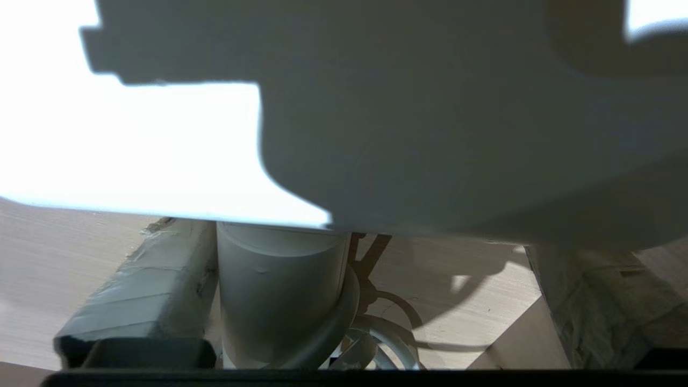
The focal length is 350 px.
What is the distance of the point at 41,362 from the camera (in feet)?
0.56

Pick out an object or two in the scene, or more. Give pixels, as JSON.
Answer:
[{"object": "handle", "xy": [349, 305]}]
